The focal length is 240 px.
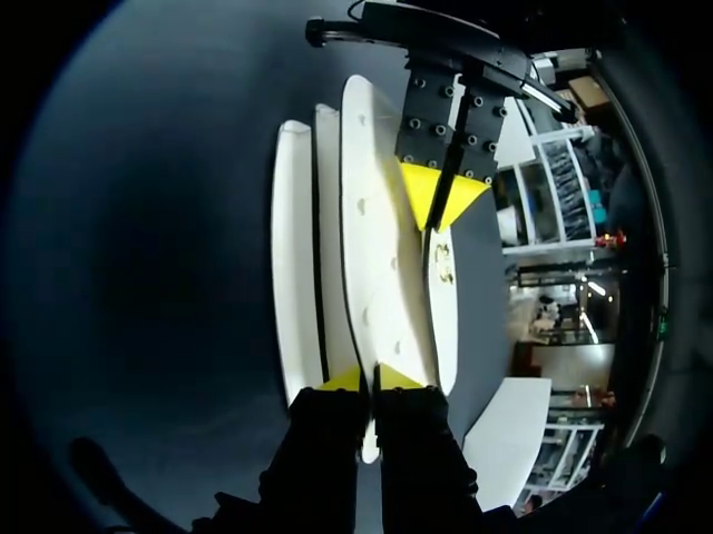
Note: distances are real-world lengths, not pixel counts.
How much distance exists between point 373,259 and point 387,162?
59mm

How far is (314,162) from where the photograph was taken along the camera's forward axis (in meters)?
0.147

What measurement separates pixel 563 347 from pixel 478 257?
11.000ft

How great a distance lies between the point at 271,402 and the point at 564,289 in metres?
3.604

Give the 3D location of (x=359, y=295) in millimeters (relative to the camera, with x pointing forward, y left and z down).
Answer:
(103, 4, 8)

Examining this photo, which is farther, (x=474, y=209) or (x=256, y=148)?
(x=474, y=209)

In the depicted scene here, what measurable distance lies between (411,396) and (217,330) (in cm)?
9.9

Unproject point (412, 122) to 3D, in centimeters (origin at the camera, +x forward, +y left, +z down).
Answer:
(9.4, -2.1, -7.3)

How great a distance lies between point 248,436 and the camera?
0.104 m

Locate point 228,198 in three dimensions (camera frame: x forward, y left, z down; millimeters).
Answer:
(110, 78, -44)

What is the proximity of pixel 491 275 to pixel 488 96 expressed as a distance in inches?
16.47

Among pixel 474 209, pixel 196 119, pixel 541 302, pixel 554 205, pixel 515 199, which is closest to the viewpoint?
pixel 196 119

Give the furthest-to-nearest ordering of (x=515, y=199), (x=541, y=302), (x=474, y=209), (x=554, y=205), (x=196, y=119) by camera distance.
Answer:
1. (x=541, y=302)
2. (x=515, y=199)
3. (x=554, y=205)
4. (x=474, y=209)
5. (x=196, y=119)

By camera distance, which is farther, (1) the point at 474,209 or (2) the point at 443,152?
(1) the point at 474,209

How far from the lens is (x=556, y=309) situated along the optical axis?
2526mm

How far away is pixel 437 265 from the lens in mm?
147

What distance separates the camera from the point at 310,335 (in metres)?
0.134

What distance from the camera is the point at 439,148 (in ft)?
0.329

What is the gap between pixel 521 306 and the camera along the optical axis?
294.8cm

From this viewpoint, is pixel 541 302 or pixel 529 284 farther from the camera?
pixel 541 302

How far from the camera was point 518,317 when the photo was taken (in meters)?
2.991

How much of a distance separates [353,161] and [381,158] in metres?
0.025

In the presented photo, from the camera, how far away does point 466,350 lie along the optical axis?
1.064 ft
